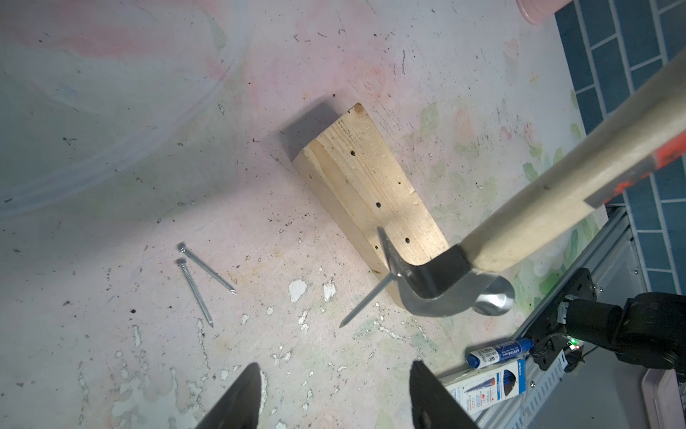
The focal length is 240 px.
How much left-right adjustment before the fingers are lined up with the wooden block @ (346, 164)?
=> right: 1.1cm
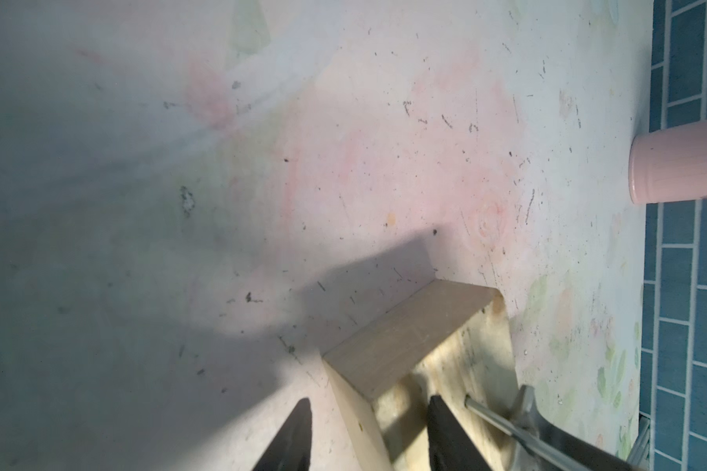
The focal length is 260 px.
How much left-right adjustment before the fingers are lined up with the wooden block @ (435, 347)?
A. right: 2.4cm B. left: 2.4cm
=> A
